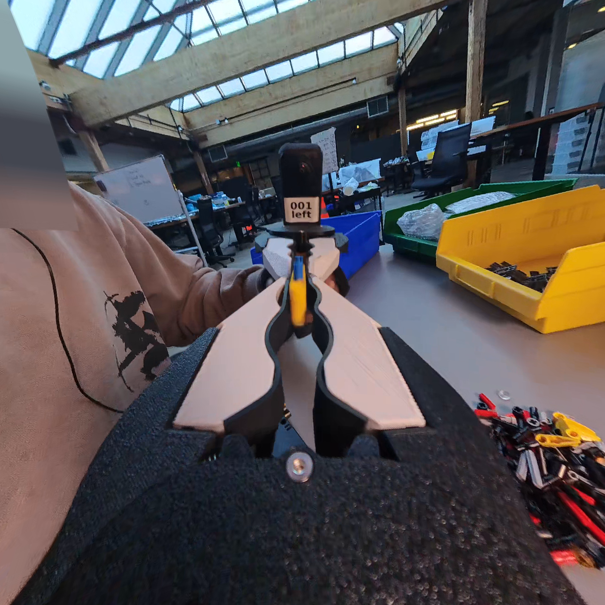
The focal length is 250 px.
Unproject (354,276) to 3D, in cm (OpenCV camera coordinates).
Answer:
(11.6, -5.9, 57.0)

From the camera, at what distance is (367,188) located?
2509 mm

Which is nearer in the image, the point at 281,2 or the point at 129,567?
the point at 129,567

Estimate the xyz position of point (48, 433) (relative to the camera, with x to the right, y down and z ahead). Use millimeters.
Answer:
(-179, 92, 179)

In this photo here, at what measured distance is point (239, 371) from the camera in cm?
7.7

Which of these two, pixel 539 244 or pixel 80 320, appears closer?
pixel 80 320

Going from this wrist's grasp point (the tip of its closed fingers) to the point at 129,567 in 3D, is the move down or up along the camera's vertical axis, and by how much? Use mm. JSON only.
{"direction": "down", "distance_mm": 56}

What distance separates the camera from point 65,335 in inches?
8.30

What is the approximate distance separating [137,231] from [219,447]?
396mm

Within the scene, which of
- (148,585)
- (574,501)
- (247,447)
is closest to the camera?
(148,585)

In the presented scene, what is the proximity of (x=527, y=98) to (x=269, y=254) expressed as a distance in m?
7.623

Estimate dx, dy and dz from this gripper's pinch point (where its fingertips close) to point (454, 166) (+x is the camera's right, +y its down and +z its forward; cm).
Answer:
(188.7, -167.0, 299.8)

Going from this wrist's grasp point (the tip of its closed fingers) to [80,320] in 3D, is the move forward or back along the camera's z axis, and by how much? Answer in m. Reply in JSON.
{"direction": "forward", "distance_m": 0.073}

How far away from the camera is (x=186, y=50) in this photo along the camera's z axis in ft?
13.813

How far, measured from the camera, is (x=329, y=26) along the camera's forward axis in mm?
3990

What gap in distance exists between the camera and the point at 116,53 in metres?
4.644

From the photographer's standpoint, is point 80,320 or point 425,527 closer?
point 425,527

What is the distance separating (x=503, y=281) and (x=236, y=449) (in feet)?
1.182

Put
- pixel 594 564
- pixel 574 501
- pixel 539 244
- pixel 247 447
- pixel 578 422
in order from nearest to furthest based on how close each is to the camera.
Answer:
1. pixel 247 447
2. pixel 594 564
3. pixel 574 501
4. pixel 578 422
5. pixel 539 244

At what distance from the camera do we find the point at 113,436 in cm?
6.0

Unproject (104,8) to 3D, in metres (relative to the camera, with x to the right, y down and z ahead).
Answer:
(-3.100, -4.609, 3.973)

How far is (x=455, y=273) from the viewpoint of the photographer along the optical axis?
0.389 meters

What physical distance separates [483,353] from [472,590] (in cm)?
29.8

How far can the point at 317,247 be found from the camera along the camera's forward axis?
0.709 feet

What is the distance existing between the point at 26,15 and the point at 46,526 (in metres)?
6.596

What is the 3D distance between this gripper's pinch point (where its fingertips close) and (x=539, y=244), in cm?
49.7

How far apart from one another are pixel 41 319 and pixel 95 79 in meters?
7.356
